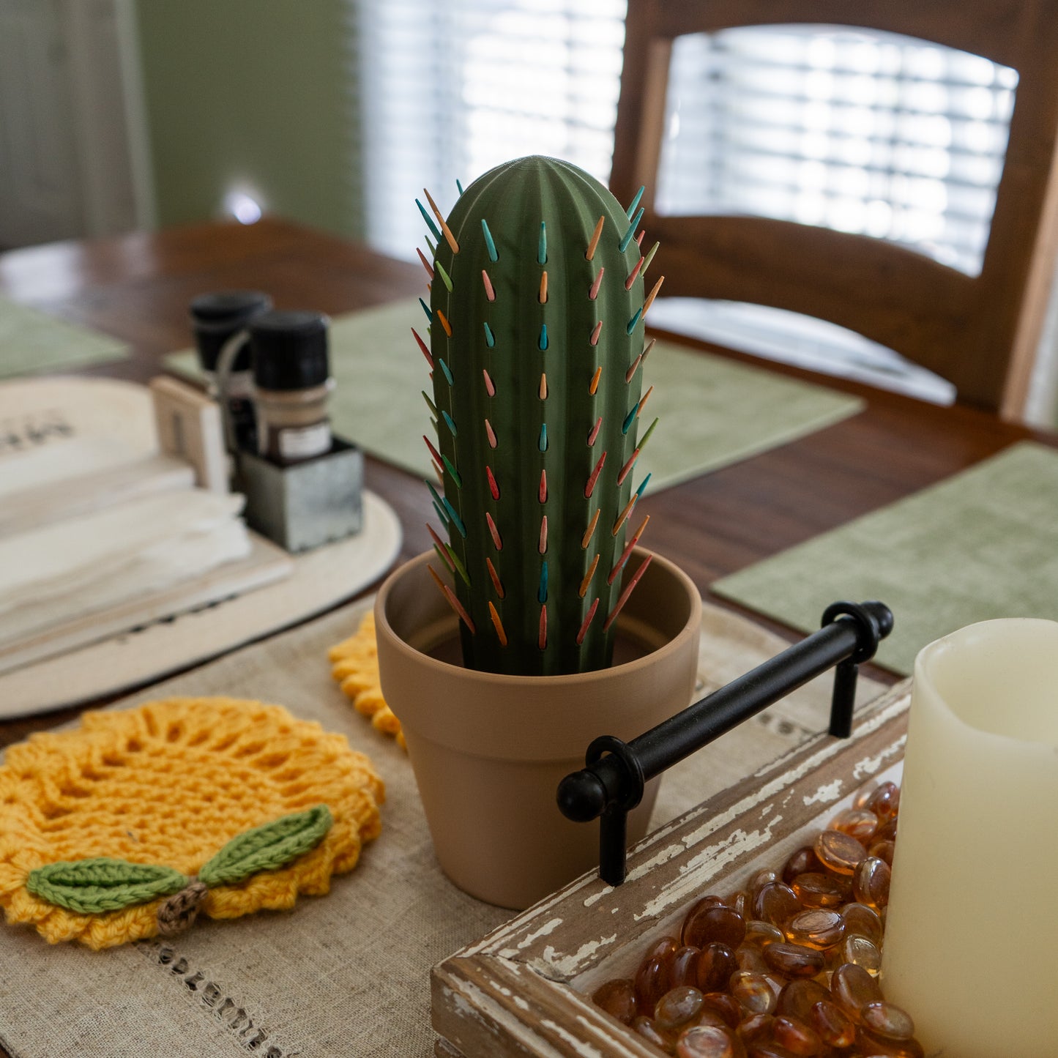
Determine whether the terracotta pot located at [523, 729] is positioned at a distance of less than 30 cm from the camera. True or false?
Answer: False.
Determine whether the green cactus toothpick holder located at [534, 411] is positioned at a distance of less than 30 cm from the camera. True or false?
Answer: False.
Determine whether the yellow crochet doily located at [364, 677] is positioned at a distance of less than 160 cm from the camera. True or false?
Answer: True.
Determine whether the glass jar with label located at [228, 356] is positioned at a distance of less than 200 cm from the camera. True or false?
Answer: True.
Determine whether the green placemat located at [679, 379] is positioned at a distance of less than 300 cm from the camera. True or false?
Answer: True.
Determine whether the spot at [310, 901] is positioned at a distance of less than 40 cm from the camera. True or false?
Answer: False.
